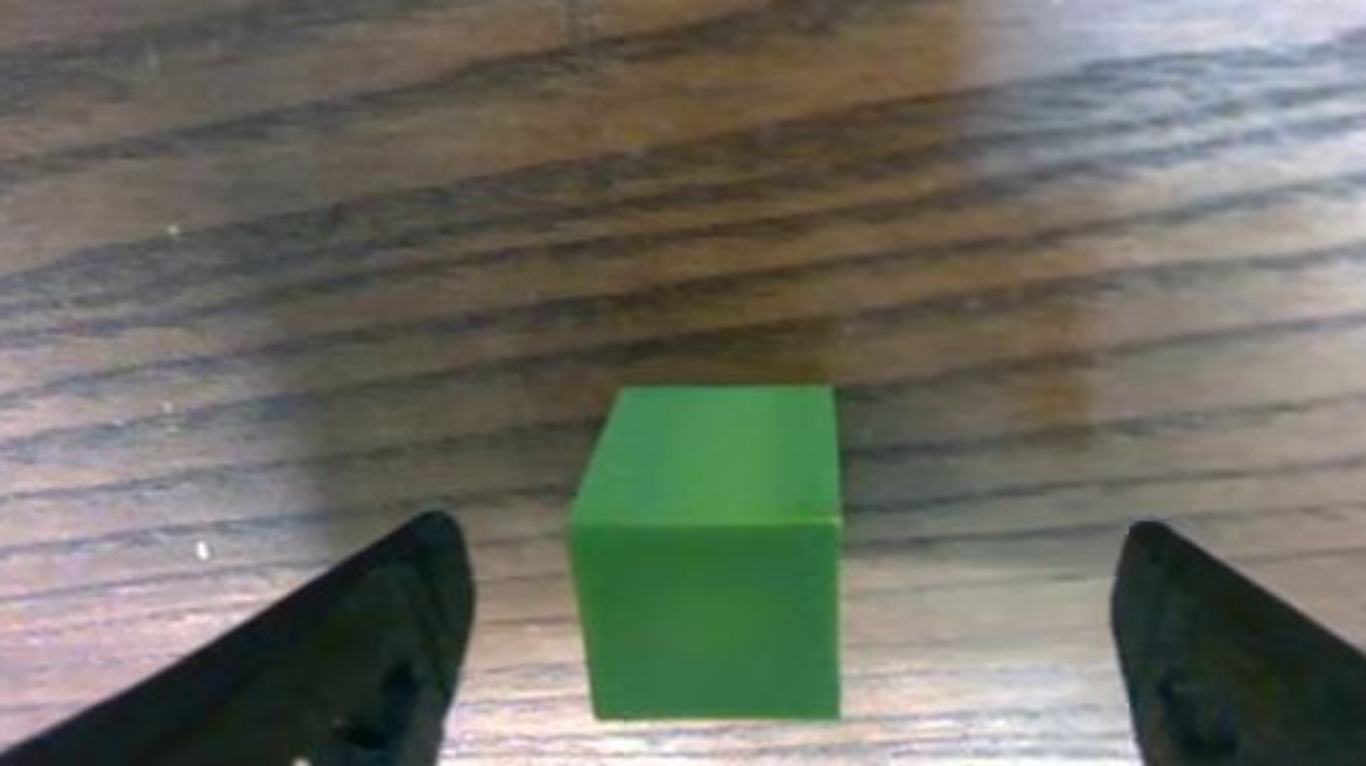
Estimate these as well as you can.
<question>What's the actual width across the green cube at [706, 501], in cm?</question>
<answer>2.5 cm</answer>
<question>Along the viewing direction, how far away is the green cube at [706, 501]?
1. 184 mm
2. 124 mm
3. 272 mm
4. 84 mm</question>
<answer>4</answer>
